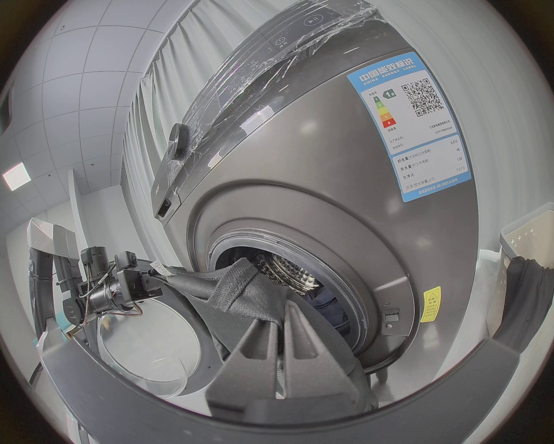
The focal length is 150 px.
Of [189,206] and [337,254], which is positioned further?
[189,206]

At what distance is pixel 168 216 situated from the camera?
0.317 metres

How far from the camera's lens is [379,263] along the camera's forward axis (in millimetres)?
128

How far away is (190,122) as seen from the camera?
0.175 meters

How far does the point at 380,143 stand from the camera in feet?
0.289

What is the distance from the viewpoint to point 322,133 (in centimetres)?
10.7

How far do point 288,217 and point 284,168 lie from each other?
55mm

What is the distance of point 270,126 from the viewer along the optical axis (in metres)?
0.125

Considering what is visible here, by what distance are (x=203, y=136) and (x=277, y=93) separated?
4.12 inches

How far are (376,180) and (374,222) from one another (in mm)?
36

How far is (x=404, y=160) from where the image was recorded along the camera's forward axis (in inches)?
3.28

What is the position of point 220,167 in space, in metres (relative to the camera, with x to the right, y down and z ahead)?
(-0.070, -0.067, 0.174)

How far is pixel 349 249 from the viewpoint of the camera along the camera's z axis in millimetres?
141

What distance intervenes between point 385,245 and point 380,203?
4.5 cm

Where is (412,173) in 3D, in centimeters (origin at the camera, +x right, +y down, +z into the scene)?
(9.9, -3.5, 8.3)

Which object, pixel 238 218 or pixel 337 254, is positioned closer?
pixel 337 254

